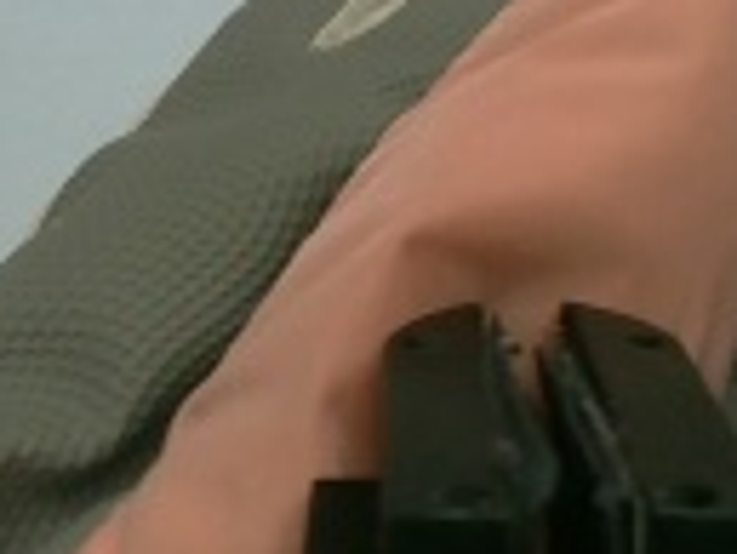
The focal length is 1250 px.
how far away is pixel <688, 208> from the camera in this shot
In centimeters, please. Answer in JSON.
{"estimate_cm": 11.7}
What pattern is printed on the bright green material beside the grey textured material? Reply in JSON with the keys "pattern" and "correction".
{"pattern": null, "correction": "The material beside the grey textured part is salmon pink, not bright green, and no printed pattern is visible on it."}
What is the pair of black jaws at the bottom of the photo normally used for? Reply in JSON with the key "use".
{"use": "gripping and holding objects"}
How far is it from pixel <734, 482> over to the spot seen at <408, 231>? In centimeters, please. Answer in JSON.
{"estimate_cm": 4.4}
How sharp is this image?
Blurry and low in detail
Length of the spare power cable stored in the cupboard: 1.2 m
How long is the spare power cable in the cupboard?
The spare power cable is 1.2 m long.
